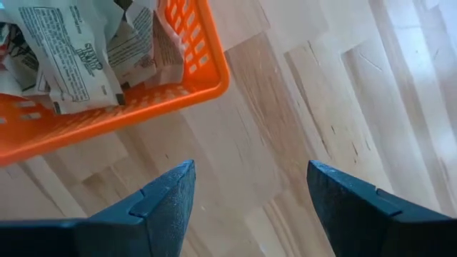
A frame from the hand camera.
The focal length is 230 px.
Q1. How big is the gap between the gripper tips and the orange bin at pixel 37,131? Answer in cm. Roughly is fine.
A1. 11 cm

